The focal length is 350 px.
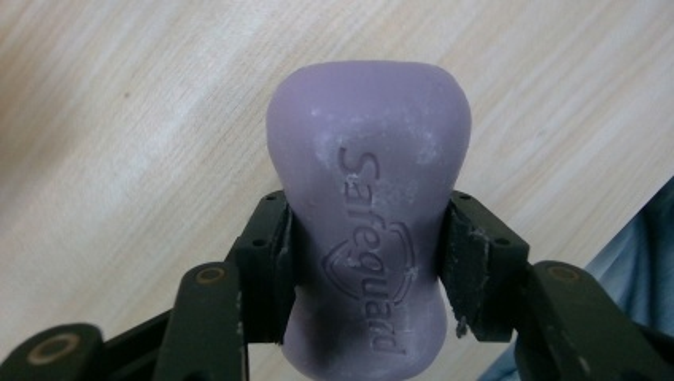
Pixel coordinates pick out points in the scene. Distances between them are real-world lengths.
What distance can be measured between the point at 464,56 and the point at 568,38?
1.63 inches

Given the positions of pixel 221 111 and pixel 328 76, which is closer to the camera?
pixel 328 76

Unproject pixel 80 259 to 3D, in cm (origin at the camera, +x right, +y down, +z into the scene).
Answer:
(-9.6, 2.6, 12.8)

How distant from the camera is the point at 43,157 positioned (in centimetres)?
12.1

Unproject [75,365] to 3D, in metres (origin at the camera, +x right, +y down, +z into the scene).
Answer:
(-0.037, 0.025, 0.049)

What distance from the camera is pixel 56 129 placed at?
0.392ft

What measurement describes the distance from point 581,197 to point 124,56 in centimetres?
18.3

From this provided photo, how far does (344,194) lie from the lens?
76mm

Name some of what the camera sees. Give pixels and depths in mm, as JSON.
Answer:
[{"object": "purple soap bar", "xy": [366, 215], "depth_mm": 78}]

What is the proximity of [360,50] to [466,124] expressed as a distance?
0.204 feet

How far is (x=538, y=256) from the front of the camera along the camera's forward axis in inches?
5.73

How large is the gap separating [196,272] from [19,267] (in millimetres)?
106

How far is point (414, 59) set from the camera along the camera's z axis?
0.13 m

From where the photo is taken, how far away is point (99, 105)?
119 millimetres

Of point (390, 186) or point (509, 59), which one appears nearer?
point (390, 186)

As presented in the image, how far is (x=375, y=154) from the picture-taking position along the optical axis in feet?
0.24

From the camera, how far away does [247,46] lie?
0.12 meters
